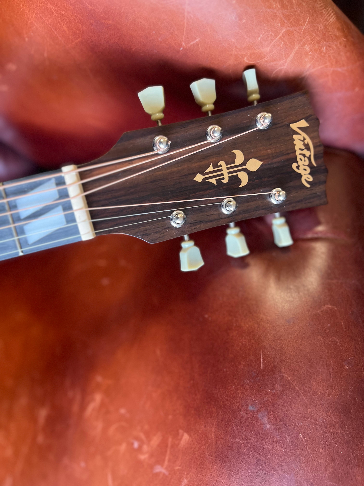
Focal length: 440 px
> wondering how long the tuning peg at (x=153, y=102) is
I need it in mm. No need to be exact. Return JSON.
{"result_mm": 25}
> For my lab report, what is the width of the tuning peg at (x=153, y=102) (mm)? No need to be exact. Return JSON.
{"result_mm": 14}
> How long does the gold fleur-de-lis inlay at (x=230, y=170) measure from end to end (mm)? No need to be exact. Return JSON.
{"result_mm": 45}
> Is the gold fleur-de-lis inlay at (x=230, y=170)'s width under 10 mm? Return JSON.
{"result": false}
